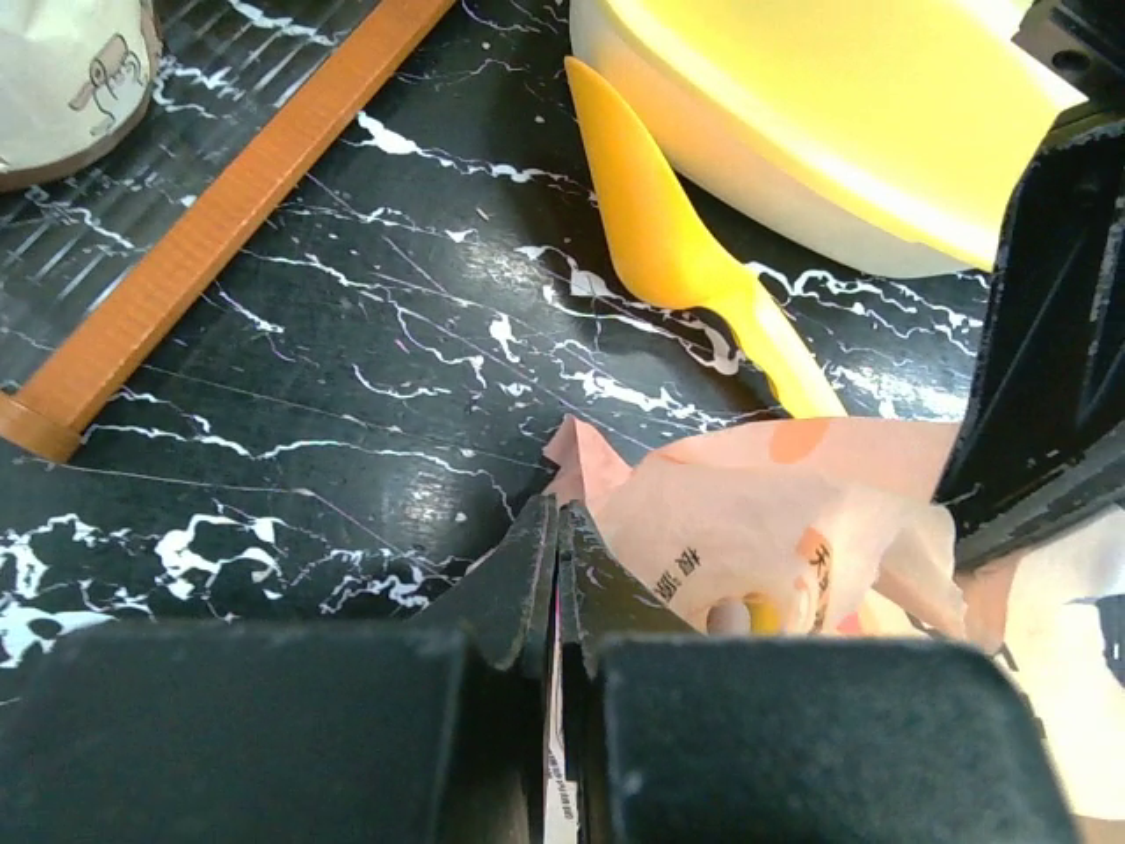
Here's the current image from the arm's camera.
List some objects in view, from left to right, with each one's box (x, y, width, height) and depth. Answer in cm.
1. brown wooden tray: [0, 0, 454, 462]; 21.6 cm
2. yellow bowl: [571, 0, 510, 278]; 26.0 cm

